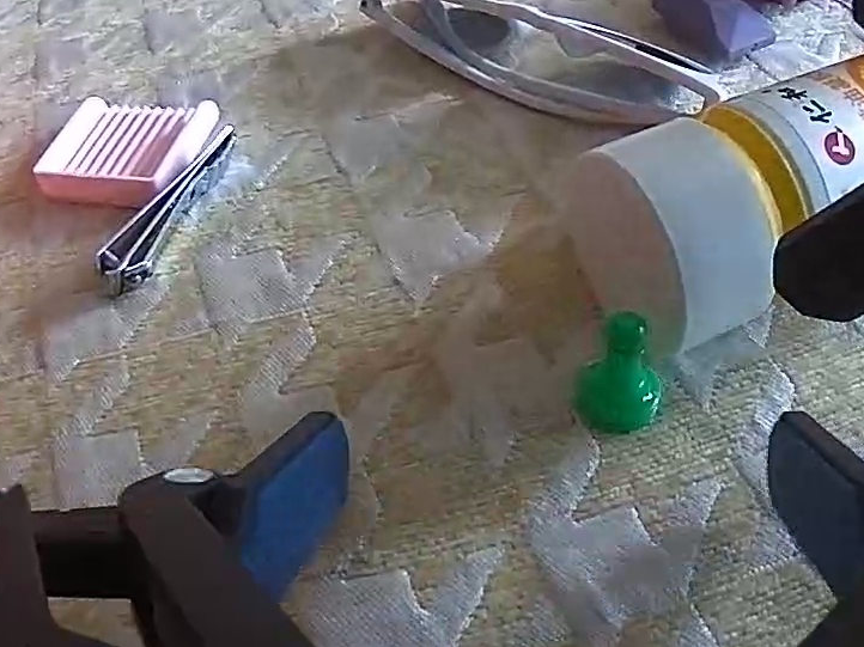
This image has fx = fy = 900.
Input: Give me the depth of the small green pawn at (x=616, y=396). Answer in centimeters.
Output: 16.8 cm
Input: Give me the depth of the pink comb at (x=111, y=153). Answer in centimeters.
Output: 22.3 cm
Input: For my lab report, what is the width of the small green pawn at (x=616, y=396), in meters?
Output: 0.014 m
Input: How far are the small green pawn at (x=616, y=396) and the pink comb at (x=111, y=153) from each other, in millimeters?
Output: 152 mm
